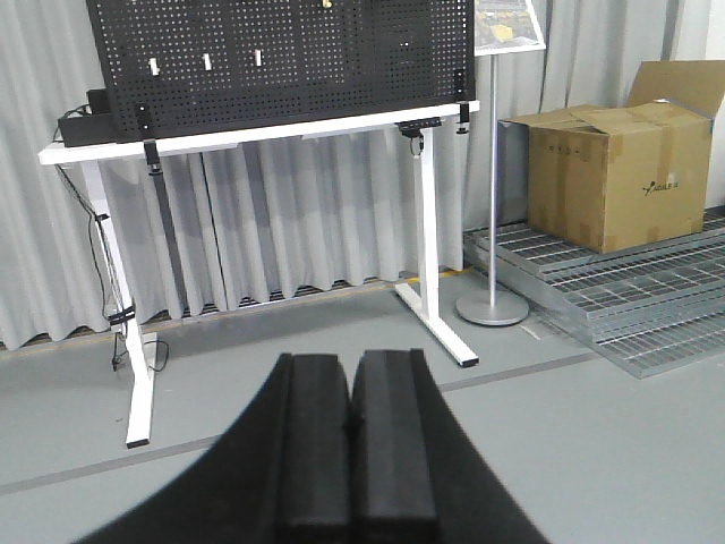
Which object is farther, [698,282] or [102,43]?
[698,282]

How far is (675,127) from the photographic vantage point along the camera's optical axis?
80.18 inches

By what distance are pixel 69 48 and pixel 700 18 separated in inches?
103.35

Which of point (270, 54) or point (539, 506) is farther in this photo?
point (270, 54)

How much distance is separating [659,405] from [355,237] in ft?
4.191

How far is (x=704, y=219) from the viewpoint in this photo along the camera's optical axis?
2439 millimetres

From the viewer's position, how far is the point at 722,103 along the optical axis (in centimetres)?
206.6

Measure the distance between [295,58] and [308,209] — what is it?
0.916 meters

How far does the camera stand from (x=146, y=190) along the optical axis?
210.4 cm

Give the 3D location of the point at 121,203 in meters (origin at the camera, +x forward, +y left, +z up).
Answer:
(2.126, 0.867, 0.168)

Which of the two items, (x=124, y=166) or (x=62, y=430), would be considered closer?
(x=62, y=430)

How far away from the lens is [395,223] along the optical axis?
2.451 metres

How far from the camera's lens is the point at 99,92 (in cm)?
144.4

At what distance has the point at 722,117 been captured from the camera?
236.0 centimetres

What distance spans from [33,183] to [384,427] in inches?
90.07

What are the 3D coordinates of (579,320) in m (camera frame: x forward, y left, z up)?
(1.919, -0.786, -0.249)

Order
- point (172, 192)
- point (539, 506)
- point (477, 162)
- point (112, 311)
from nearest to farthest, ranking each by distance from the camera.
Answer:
point (539, 506)
point (112, 311)
point (172, 192)
point (477, 162)

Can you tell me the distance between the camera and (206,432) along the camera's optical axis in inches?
64.28

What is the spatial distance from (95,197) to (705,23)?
2650 millimetres

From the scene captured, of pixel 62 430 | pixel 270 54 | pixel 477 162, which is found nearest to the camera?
pixel 270 54

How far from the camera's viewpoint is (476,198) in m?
2.670

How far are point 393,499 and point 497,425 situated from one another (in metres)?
1.605

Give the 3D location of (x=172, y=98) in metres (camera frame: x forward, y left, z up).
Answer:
(1.404, 0.444, 0.375)
